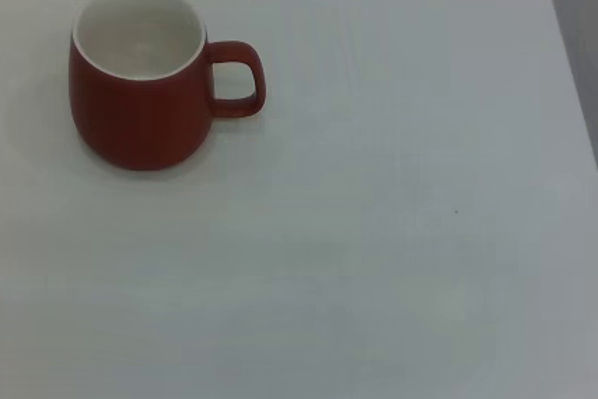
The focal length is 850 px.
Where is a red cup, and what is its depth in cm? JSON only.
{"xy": [142, 83], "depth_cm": 48.3}
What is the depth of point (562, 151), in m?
0.588
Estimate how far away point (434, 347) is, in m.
0.504
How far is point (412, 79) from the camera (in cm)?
61.0
